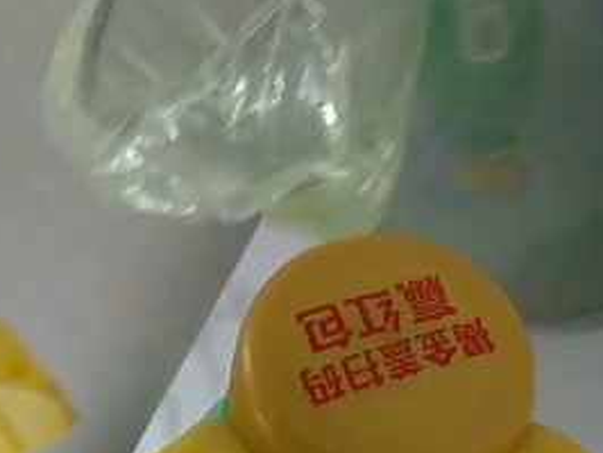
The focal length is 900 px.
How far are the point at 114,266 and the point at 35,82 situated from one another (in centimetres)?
18.1

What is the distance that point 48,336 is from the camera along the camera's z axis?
811mm

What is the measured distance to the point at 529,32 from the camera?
0.35 meters

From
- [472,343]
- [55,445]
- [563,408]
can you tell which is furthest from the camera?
[55,445]

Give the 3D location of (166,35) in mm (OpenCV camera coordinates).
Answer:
(-75, -107, 498)

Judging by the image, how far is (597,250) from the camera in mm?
429

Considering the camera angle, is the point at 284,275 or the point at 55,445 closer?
the point at 284,275

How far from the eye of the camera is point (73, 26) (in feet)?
1.57

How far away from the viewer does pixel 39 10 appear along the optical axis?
76.0cm

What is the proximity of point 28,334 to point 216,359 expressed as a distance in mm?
169

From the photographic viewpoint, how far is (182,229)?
0.86 meters

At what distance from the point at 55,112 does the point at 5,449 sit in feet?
0.66

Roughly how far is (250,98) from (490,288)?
0.23m

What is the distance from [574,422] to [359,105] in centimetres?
24.6

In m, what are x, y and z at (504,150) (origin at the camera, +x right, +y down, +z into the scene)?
(0.086, -0.032, 0.374)

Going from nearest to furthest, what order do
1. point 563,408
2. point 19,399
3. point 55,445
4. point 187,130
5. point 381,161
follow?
1. point 19,399
2. point 187,130
3. point 381,161
4. point 563,408
5. point 55,445

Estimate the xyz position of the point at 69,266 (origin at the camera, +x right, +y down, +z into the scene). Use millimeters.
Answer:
(-205, 34, 812)

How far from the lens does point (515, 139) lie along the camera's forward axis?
372 mm

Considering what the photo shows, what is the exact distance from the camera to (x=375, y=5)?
303 millimetres

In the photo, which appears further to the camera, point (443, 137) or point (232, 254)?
point (232, 254)

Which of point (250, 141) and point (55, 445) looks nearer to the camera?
point (250, 141)

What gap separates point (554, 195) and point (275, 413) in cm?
34.0

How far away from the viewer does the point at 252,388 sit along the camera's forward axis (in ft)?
0.28
